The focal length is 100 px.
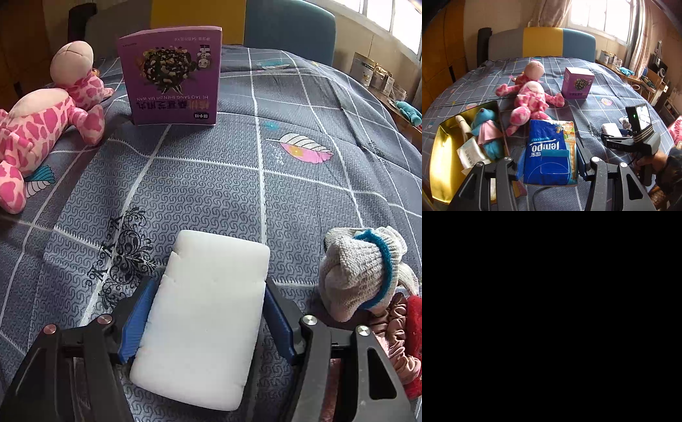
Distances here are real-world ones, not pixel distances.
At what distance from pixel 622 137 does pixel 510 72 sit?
65.9 cm

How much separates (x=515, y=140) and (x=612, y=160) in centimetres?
26.6

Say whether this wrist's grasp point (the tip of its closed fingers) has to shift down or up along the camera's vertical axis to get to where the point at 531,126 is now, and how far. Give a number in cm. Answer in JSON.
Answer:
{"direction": "up", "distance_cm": 2.0}

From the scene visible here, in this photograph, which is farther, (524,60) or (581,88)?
(524,60)

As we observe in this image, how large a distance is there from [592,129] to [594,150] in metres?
0.079

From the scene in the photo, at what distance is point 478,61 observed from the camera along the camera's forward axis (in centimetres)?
78.1

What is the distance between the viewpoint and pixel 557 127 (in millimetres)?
108

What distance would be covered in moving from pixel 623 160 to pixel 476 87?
724mm

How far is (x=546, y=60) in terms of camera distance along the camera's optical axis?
27.71 inches

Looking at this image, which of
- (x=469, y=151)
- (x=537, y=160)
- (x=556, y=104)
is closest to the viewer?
(x=537, y=160)

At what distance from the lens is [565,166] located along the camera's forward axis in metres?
0.080

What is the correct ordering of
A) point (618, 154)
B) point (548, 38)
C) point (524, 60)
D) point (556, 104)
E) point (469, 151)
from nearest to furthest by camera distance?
point (469, 151) < point (618, 154) < point (556, 104) < point (524, 60) < point (548, 38)

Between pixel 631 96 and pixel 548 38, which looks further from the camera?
pixel 548 38

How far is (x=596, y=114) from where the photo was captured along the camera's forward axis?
0.348 m

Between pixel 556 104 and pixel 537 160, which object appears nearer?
pixel 537 160

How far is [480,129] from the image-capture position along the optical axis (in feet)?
0.667

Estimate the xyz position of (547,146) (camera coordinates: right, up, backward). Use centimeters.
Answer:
(-0.3, -3.2, -9.4)

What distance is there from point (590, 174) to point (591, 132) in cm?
23.8

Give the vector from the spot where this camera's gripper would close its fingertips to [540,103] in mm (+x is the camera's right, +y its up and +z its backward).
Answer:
(-28, 61, -131)

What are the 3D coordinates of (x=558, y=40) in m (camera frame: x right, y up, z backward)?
(0.068, 0.683, -0.756)

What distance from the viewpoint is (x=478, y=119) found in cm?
20.9

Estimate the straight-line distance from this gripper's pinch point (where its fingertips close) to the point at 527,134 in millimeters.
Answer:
149

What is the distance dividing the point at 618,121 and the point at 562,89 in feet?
0.871

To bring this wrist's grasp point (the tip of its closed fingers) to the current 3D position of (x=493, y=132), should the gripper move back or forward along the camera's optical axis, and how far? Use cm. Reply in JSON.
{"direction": "forward", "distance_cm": 8.3}

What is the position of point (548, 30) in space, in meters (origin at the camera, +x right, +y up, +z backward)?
(-0.021, 0.778, -0.703)

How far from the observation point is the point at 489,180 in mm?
60

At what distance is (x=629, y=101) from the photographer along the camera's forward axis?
450 millimetres
